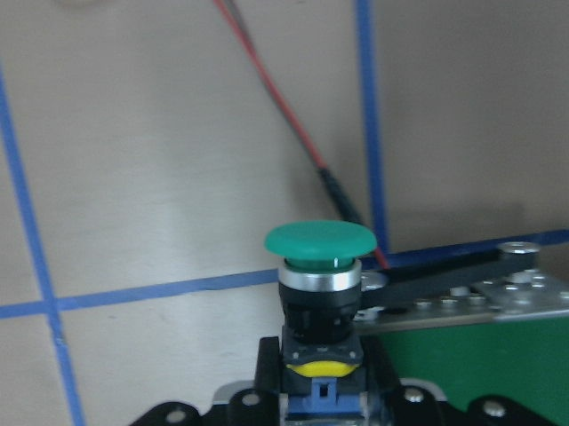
### Is the surface at (523, 168) less than 20 inches out from the lens? True or false?
True.

### does the camera sit more than 19 inches from the surface at (239, 209)
True or false?
False.

### From this vantage point, how far off is the surface at (1, 221)?
~11.3 inches.

### Which of the surface at (300, 271) or the surface at (17, 188) is the shorter distance from the camera?
The surface at (300, 271).

### Could you estimate how far the surface at (302, 131) is from the camera?
~10.7 inches.

### More than 6.5 inches between the camera and the surface at (438, 396)? True or false?
False.

